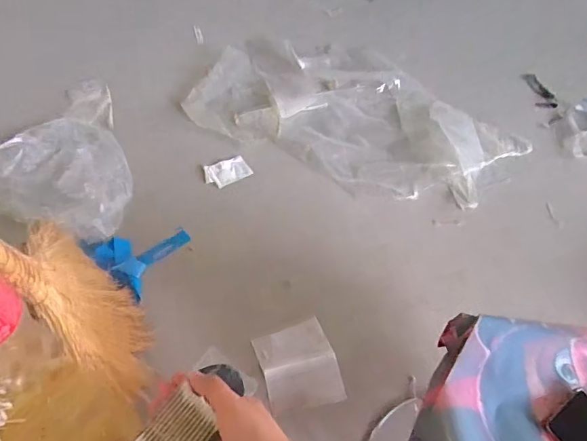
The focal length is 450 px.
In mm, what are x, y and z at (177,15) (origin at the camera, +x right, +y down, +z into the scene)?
(-434, -770, 1674)

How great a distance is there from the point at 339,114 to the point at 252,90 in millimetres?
297

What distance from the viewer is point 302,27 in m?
1.668

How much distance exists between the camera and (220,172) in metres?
1.287

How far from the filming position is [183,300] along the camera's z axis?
1.089 metres

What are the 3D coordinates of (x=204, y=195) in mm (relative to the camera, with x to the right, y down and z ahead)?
(-251, -71, 1254)

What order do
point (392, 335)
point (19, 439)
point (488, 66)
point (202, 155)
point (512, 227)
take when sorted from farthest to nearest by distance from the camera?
point (488, 66), point (202, 155), point (512, 227), point (392, 335), point (19, 439)

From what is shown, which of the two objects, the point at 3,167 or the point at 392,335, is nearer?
the point at 392,335

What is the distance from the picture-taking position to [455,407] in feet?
1.741

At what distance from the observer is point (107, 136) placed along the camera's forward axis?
1.331m

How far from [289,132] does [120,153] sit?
0.500 meters

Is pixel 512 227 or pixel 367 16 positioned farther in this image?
pixel 367 16

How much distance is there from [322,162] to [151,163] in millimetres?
499

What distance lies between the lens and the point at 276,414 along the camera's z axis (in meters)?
0.935

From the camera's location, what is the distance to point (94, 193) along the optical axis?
1.171 meters

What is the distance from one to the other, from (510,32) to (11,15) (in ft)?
5.869

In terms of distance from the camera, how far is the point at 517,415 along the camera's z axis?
0.527 meters

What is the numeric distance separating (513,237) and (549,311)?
21.9 centimetres

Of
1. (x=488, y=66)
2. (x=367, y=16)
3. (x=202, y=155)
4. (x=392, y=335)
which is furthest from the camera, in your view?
(x=367, y=16)

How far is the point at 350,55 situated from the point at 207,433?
1.467 metres

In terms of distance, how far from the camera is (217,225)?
3.940ft

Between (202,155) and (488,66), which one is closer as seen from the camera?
(202,155)

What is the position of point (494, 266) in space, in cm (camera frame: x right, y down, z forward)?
(50.4, 11.6, 111.9)
